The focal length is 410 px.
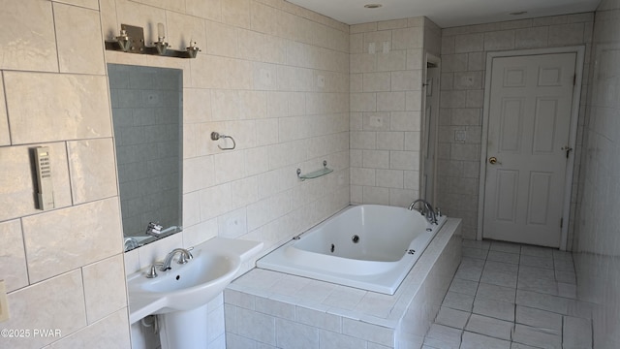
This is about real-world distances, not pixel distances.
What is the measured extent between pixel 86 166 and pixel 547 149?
4473 mm

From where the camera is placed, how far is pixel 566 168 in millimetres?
4301

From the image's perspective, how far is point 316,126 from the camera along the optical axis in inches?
144

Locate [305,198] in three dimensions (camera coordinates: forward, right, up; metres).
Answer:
(3.58, -0.04, -0.21)

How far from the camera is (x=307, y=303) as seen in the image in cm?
239

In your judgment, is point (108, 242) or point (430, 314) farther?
point (430, 314)

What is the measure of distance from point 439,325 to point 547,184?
2305mm

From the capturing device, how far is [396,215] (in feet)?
13.3

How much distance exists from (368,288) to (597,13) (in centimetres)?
333

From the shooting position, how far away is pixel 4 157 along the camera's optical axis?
1.03 metres

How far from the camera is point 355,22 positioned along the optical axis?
4020 mm

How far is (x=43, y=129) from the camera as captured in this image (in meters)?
1.10

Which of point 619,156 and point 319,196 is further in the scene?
point 319,196

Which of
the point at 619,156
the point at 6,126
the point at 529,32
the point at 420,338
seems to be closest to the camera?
the point at 6,126

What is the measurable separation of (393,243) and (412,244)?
0.79 meters

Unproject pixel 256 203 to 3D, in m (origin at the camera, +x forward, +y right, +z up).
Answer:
(2.93, -0.38, -0.20)

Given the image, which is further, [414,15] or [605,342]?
[414,15]

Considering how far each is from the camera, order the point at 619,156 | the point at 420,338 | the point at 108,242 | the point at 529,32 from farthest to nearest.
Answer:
the point at 529,32
the point at 420,338
the point at 619,156
the point at 108,242

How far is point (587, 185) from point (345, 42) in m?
2.50

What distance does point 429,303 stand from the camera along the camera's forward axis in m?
2.96

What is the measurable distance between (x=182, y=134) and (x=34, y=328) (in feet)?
4.32

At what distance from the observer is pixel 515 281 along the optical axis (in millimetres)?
3770

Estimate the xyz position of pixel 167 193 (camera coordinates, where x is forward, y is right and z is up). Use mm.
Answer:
(2229, -773, -102)
